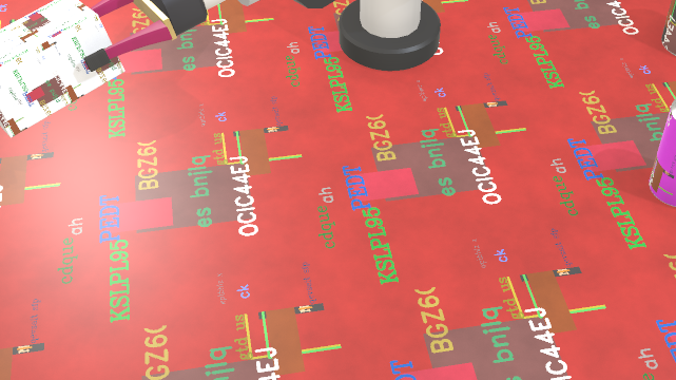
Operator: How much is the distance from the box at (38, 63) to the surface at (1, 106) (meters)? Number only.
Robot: 0.05
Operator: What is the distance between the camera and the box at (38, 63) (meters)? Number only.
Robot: 0.89
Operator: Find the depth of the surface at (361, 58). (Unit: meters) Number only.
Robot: 1.30
